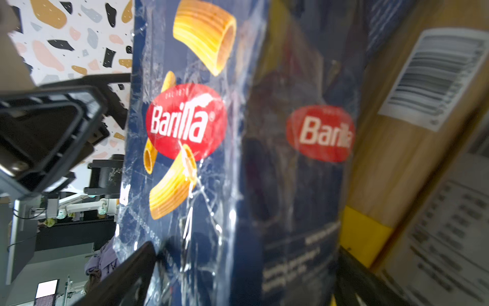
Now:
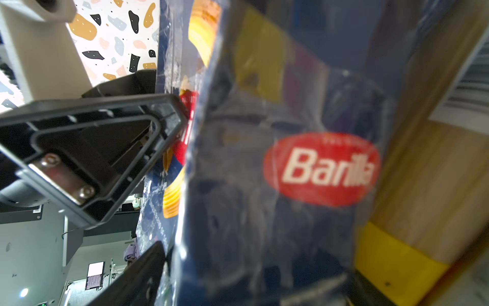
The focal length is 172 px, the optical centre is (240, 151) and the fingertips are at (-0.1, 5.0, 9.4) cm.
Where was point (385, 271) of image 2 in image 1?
[347, 238]
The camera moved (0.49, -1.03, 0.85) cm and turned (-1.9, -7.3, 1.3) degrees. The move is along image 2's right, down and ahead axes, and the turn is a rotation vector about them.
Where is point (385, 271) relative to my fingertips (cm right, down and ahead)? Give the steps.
Match in image 1: (347, 238)
Lens distortion: small
Without the rotation = (347, 238) rotated by (1.9, 7.3, -1.3) degrees = (380, 236)
Disparity in y = 236 - 271 = -35 px
Pixels from centre = 236 - 151 = 85 px
Depth = (focal length × move down - pixels from centre × move ahead) / disparity = (172 × (-1.03) - 85 × 0.85) / (-35) = (-177.16 - 72.25) / (-35) = -249.41 / (-35) = 7.1 cm
Right of the camera ≈ 6.0 cm
Down from the camera ≈ 4.7 cm
Offset = (right, down, depth) - fingertips = (6.0, 4.7, 7.1) - (-0.1, 5.0, 9.4) = (6.1, -0.3, -2.3) cm
Is that point where the fingertips would close? no
